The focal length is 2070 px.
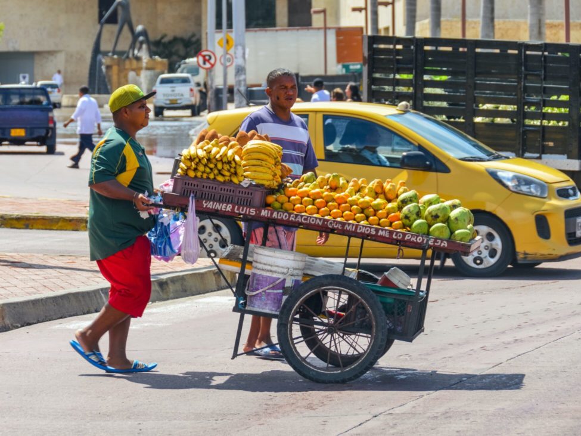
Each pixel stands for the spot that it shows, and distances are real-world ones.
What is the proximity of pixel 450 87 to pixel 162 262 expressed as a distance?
717 centimetres

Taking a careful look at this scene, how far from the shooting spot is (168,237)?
12549 mm

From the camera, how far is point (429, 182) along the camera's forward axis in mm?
19944

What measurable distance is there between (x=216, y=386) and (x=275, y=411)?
1.17 metres

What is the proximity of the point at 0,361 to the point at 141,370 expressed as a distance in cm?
116

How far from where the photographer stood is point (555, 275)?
2023cm

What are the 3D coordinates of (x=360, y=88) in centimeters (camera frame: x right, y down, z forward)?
(234, -434, 6942)

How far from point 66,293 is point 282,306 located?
4778mm

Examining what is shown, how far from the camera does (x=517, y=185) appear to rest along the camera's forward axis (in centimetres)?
1985

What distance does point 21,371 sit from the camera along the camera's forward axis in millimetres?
12582

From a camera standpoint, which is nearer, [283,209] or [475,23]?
[283,209]

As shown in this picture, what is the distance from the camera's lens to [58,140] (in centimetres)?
6403

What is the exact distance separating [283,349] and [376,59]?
1569 centimetres

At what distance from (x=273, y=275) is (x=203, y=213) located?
551 millimetres

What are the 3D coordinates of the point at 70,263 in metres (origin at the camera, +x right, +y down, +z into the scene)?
(-2.12, 0.43, 19.87)

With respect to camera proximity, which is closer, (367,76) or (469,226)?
(469,226)

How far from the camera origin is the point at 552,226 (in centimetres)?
1975

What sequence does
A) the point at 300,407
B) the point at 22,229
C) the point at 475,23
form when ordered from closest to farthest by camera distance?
the point at 300,407 → the point at 22,229 → the point at 475,23

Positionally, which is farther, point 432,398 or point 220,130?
point 220,130

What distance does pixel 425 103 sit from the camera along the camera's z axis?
26.8m

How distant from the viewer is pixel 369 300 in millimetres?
11706

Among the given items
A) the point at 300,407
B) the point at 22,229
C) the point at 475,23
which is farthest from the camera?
the point at 475,23

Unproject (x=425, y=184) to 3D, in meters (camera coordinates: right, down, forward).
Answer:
(1.30, -0.32, 19.93)
